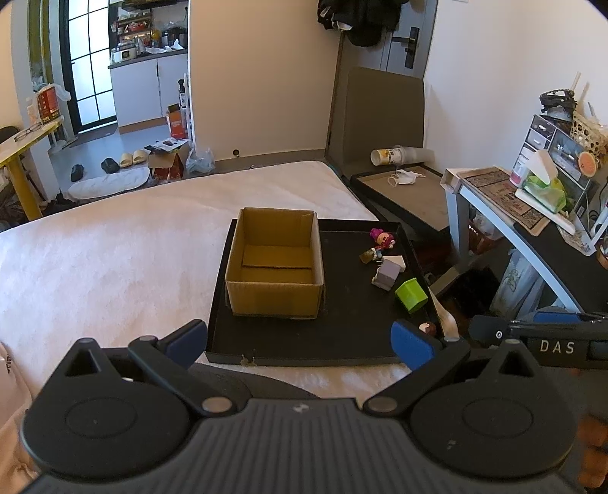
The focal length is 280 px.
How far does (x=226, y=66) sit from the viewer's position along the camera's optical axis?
51.91 inches

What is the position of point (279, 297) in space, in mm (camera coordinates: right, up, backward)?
(-32, -66, -436)

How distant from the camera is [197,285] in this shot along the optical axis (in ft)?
1.740

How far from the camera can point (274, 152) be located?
1.837 m

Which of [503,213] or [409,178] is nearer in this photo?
[503,213]

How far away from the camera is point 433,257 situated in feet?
2.988

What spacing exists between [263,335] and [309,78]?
1.648 m

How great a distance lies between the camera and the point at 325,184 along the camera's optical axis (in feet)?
2.676

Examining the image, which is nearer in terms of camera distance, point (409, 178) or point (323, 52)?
point (409, 178)

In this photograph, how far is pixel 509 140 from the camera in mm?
690

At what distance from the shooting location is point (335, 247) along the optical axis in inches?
24.87

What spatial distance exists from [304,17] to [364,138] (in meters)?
1.004

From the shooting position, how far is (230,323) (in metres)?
0.472

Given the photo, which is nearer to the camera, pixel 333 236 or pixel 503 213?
pixel 503 213

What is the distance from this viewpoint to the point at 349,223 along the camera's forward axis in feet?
2.165

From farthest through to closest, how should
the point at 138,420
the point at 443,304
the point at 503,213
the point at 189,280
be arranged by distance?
the point at 443,304, the point at 189,280, the point at 503,213, the point at 138,420

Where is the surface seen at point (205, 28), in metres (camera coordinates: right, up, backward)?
(-0.516, 1.232, -1.106)

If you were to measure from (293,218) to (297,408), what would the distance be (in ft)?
1.718

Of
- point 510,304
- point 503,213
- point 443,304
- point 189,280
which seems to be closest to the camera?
point 503,213

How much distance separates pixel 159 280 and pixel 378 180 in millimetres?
747

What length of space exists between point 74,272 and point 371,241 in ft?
2.392

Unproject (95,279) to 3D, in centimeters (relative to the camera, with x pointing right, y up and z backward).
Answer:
(-45.8, -5.6, -51.2)

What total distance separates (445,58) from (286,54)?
962 mm
